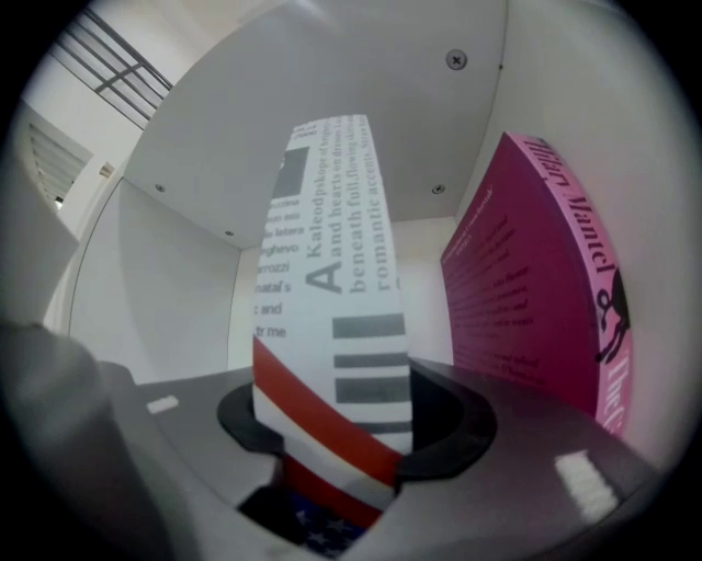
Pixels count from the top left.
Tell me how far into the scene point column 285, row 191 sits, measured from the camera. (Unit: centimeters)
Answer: It's 6.6 cm away.
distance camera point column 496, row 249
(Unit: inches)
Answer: The camera is 3.1 in from point column 496, row 249.
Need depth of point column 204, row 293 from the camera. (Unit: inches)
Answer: It's roughly 8.3 in from the lens.
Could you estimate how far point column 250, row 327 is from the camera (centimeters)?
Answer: It's about 23.7 cm away.
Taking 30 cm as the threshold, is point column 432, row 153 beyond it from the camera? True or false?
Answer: False
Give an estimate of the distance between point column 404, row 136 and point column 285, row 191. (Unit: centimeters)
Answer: Roughly 11.1 cm in a straight line.
